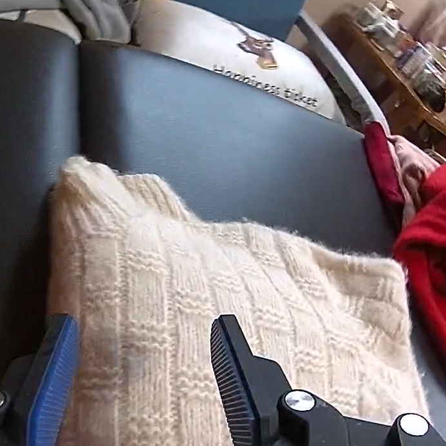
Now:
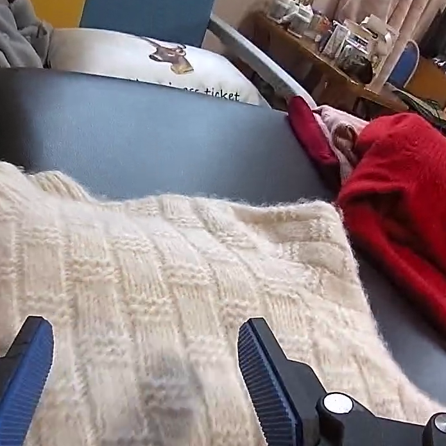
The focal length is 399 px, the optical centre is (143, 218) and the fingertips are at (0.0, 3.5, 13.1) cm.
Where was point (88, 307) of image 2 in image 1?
[188, 339]
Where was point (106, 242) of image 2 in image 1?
[204, 277]
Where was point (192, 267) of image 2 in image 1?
[276, 313]
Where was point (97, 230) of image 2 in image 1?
[195, 261]
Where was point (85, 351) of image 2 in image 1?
[182, 384]
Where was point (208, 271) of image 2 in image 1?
[288, 318]
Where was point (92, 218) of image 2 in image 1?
[190, 247]
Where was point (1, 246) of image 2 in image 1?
[105, 266]
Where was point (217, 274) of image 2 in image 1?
[295, 322]
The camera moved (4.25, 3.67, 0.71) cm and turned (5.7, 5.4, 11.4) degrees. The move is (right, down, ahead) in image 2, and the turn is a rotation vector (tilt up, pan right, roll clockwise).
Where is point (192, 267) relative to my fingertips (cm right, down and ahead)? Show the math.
Match in image 1: (276, 313)
Lens distortion: too large to triangulate
Depth by eye ≈ 19.4 cm
Right of the camera = (x - centre x) · depth / focal length = (192 - 143) · 19.4 / 399 = 2.4 cm
Down from the camera = (y - centre y) · depth / focal length = (267 - 218) · 19.4 / 399 = 2.4 cm
Offset = (right, down, depth) - fingertips = (2.4, 2.4, 19.4) - (0.0, 3.5, 13.1) = (2.4, -1.1, 6.3) cm
Between the fingers? no
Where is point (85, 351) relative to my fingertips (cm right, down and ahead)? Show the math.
Match in image 1: (182, 384)
Lens distortion: too large to triangulate
Depth by eye ≈ 15.1 cm
Right of the camera ≈ -2.3 cm
Down from the camera ≈ 5.3 cm
Offset = (right, down, depth) - fingertips = (-2.3, 5.3, 15.1) - (0.0, 3.5, 13.1) = (-2.3, 1.8, 2.0) cm
Between the fingers? no
